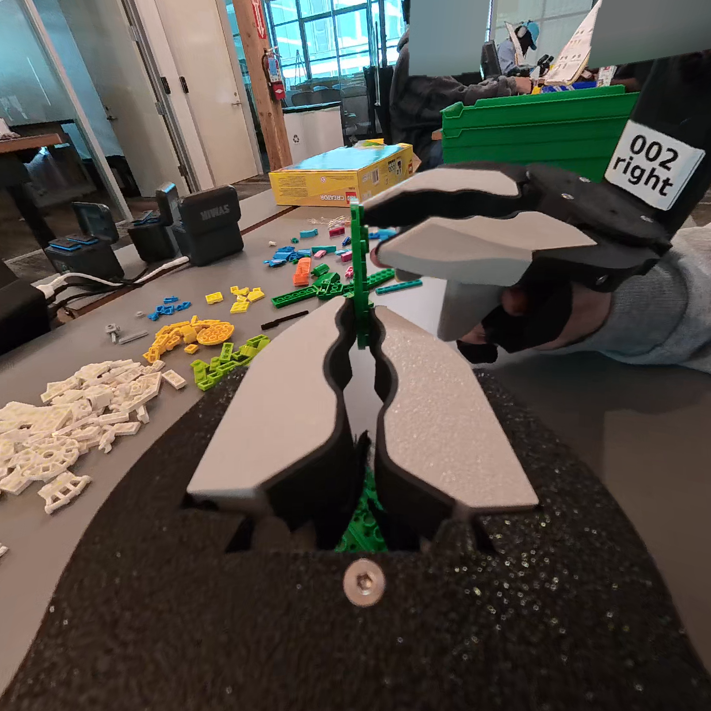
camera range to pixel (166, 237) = 49 centimeters.
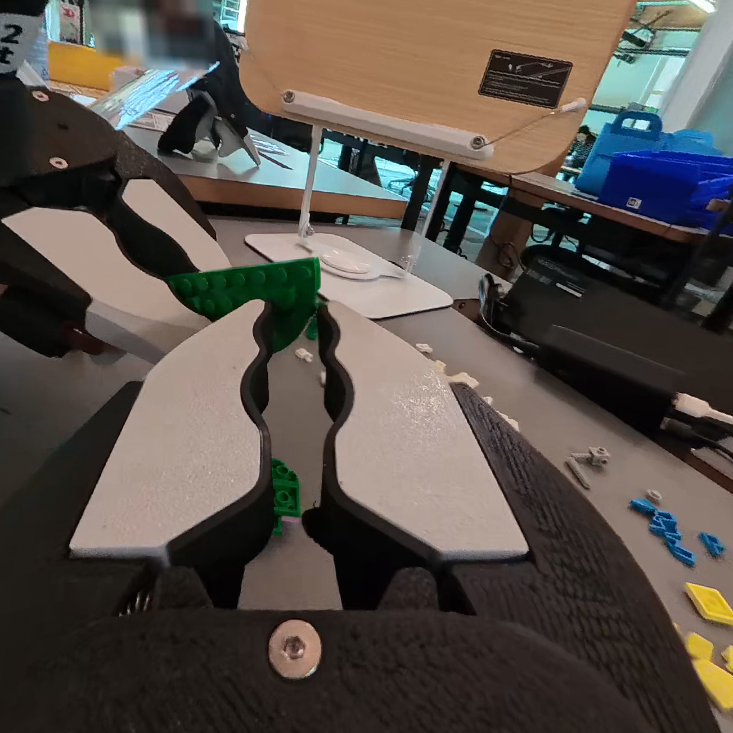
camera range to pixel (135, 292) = 14 centimeters.
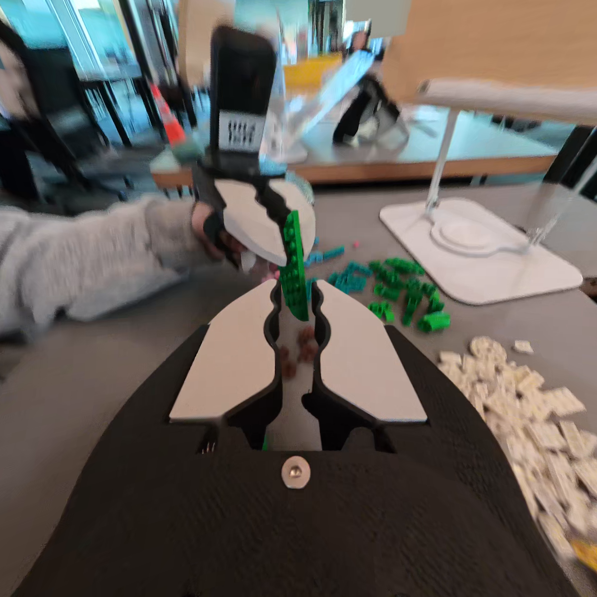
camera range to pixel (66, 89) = 176 centimeters.
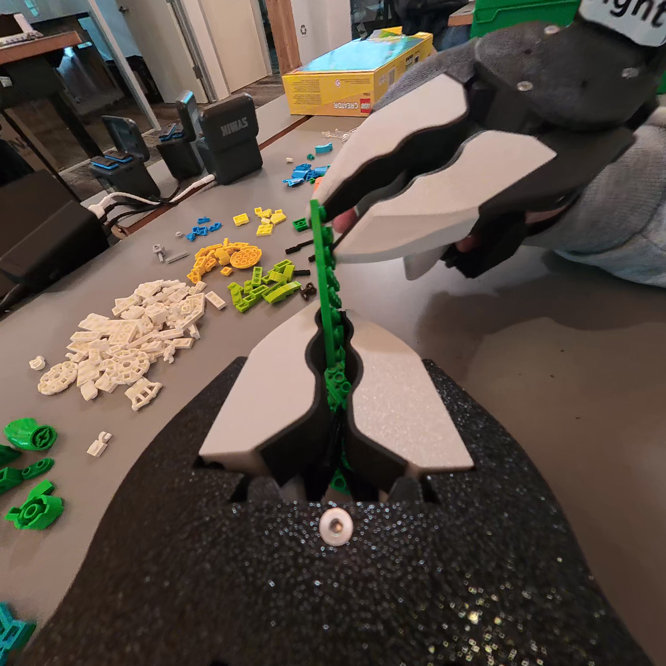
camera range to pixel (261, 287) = 25 centimeters.
